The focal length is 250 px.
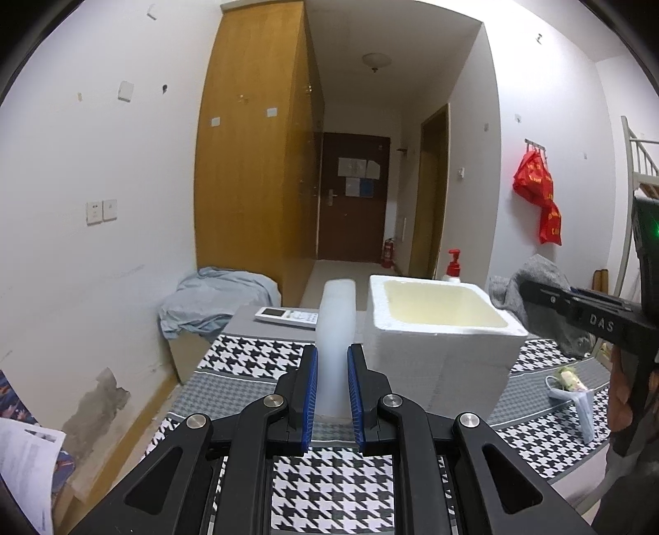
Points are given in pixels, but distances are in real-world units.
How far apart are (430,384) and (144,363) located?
4.227 ft

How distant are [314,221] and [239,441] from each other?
3.417 m

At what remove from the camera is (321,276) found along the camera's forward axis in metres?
3.303

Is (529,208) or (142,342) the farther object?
(529,208)

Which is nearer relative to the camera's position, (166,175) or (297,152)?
(166,175)

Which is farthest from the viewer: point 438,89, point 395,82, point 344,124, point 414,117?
point 344,124

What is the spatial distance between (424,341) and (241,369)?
0.307m

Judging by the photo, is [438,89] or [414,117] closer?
[438,89]

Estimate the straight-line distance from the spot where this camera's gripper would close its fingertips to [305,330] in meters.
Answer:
0.409

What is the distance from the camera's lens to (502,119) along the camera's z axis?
3.369ft

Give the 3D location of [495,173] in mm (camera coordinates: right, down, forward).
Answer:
(1006, -697, 1210)

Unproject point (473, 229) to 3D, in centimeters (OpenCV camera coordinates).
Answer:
(98.4, -39.3, 153.1)

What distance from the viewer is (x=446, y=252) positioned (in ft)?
6.599

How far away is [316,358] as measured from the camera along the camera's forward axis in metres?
0.113

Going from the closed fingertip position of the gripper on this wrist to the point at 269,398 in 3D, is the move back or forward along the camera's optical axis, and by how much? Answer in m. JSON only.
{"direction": "back", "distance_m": 0.052}

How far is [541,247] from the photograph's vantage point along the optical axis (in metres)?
1.274

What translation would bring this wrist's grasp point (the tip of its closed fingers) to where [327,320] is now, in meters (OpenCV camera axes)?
(-0.002, -0.016, 0.009)

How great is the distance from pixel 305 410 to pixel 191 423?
0.038 metres

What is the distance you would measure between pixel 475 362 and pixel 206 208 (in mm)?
1588

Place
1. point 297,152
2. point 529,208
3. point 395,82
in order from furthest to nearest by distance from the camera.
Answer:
point 395,82, point 297,152, point 529,208

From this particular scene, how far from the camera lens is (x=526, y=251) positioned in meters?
1.292

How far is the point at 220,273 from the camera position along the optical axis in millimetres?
1451

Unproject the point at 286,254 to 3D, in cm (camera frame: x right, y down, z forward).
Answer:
(-30.0, -21.0, 164.1)

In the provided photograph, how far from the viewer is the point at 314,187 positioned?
9.781ft

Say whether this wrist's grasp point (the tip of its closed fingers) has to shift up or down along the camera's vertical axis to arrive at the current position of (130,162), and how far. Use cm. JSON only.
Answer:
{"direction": "up", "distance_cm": 57.2}

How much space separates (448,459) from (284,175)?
1490mm

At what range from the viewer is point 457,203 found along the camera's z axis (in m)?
1.763
